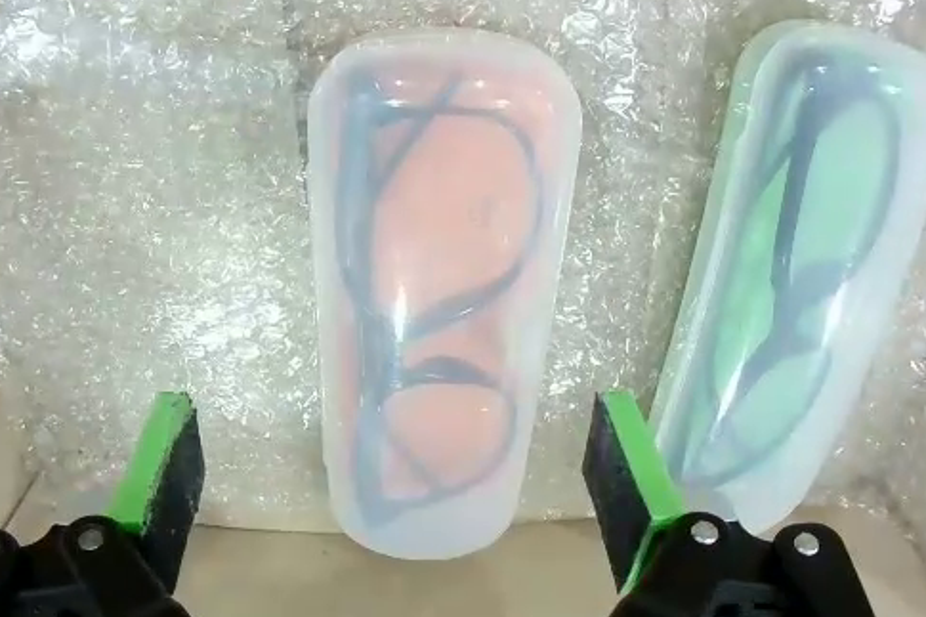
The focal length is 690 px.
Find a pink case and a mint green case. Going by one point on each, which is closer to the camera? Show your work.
Pink case: at (441, 327), depth ~ 18.4 cm
Mint green case: at (793, 270), depth ~ 16.2 cm
Comparison: 16.2 < 18.4
Closer: mint green case
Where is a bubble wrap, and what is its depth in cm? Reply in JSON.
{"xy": [115, 155], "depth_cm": 18.2}
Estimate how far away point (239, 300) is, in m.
0.204
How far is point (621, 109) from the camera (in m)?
0.170
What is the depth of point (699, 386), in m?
0.182
